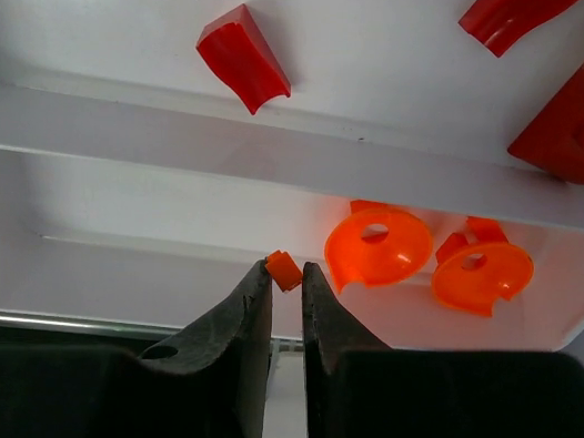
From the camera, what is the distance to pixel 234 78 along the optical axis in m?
0.143

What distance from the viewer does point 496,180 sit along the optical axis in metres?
0.172

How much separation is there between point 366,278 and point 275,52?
0.362 feet

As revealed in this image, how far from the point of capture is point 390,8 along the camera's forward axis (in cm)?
13.9

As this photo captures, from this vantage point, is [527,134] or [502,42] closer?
[502,42]

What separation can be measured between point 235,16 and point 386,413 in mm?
131

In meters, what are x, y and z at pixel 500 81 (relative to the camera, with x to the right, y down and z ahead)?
(0.076, -0.050, 0.155)

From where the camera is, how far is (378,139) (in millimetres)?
171

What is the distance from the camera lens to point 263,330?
11.6cm

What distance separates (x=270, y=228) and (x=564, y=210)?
12.3 centimetres

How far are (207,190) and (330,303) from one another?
10.5cm

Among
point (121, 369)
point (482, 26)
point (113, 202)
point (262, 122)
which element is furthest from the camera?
point (113, 202)

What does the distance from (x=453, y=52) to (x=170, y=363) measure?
0.137 m

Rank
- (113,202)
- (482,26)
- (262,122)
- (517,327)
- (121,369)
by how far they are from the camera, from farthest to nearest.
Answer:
(517,327)
(113,202)
(262,122)
(482,26)
(121,369)

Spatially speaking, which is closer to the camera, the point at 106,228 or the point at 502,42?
the point at 502,42

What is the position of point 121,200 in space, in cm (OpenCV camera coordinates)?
(-7.5, -0.8, 19.4)

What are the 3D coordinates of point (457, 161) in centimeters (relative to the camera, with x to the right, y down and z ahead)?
(6.7, -2.3, 17.5)

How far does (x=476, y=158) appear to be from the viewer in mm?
176

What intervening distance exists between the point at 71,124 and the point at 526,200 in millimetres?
168

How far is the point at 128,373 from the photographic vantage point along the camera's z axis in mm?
39

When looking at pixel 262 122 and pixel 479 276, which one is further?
pixel 479 276

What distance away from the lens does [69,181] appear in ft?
0.615

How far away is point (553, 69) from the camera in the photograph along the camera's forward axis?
0.498 ft
